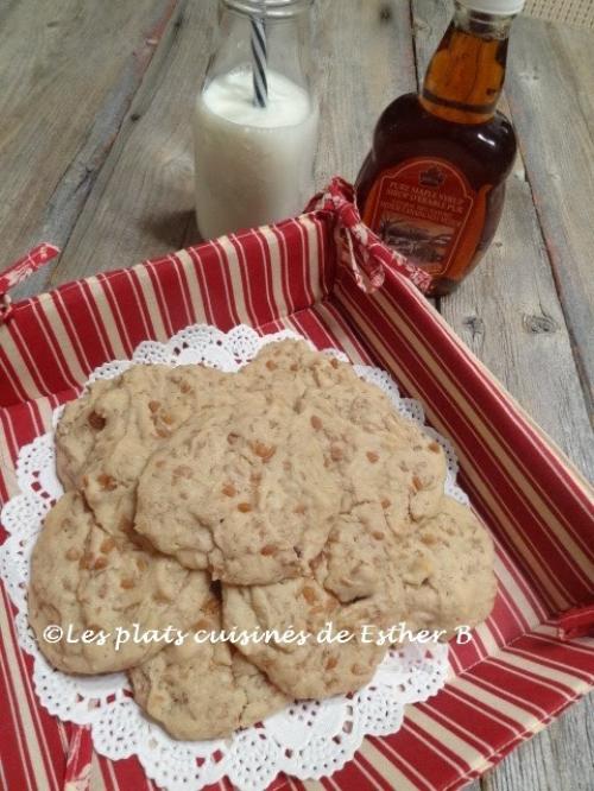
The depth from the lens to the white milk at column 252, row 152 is 51.0 cm.
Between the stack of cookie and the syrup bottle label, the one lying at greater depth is the syrup bottle label.
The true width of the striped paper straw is 0.6 cm.
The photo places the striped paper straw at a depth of 48.8 cm.
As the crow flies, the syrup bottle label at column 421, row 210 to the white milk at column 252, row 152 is 9.1 cm.
